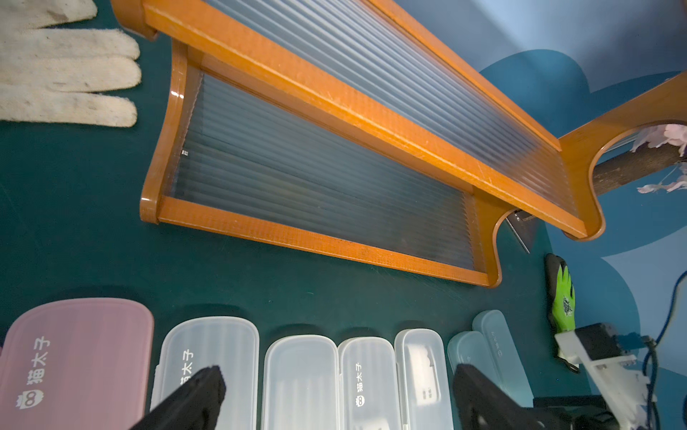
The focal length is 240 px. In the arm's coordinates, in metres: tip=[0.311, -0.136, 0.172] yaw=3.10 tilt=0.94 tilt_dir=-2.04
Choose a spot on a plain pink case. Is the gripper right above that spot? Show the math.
Plain pink case: pixel (96, 332)
Going straight down, the gripper lands at: (258, 348)
Gap right in the picture ≈ -0.113 m
Gap up in the picture ≈ 0.013 m
Picture right, in the arm's axes = (cos(yaw), sin(yaw)) = (cos(3.10), sin(3.10)) = (-0.999, 0.042)
Picture up, in the arm's axes = (-sin(yaw), cos(yaw)) = (-0.042, -0.999)
Move = gap right × picture right + gap up × picture up = -0.113 × (-0.999, 0.042) + 0.013 × (-0.042, -0.999) = (0.112, -0.018) m
Goal = tip + move = (0.311, -0.136) + (0.112, -0.018) = (0.423, -0.154) m
Distance to move = √(0.112² + (-0.018)²) = 0.113 m
Lined up (within 0.02 m)? 0.113 ≥ 0.02, so no
